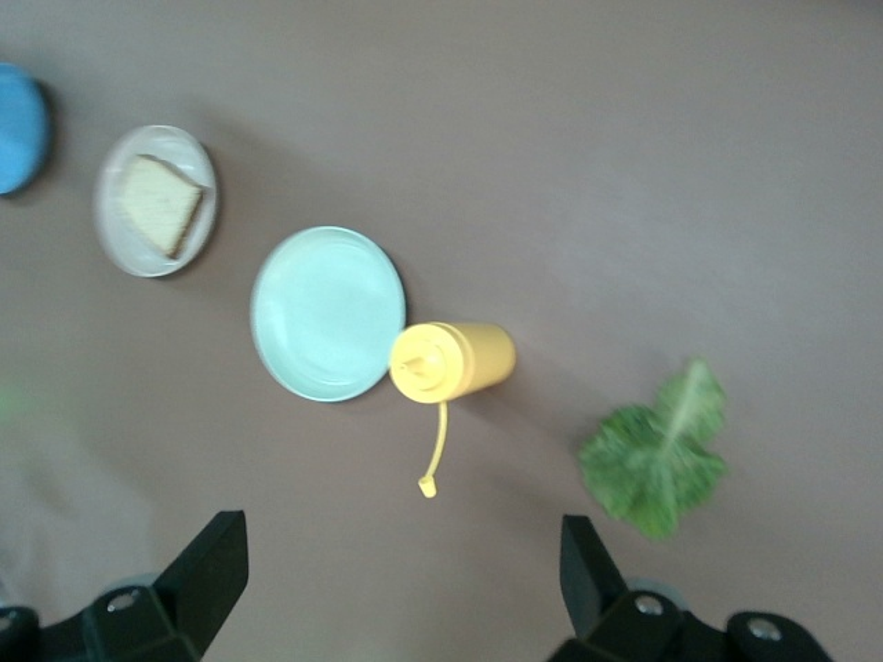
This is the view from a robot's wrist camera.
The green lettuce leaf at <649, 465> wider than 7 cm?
yes
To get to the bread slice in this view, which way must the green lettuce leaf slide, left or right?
left
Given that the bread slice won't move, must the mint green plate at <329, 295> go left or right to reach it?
left
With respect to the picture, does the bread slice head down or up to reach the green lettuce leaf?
down
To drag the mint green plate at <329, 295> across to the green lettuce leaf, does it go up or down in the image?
down
